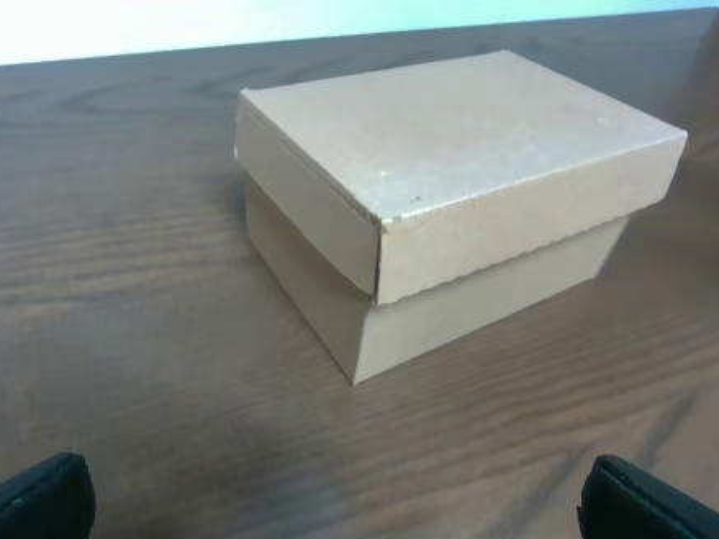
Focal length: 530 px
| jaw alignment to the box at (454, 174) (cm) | right by 5, up by 2 |
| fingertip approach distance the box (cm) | 16 |
